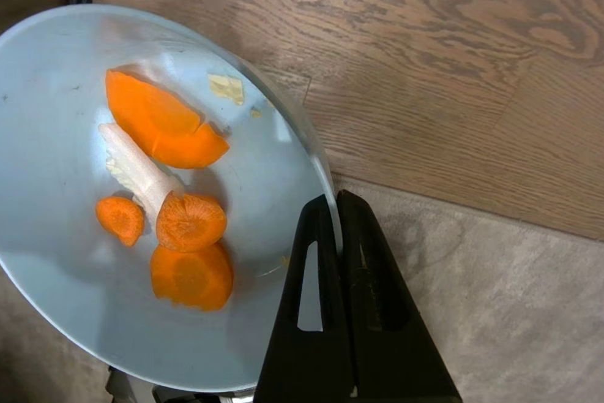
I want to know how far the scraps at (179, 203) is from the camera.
13.9 centimetres
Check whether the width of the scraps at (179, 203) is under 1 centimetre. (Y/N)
N
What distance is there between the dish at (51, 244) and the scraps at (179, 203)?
4.8 centimetres
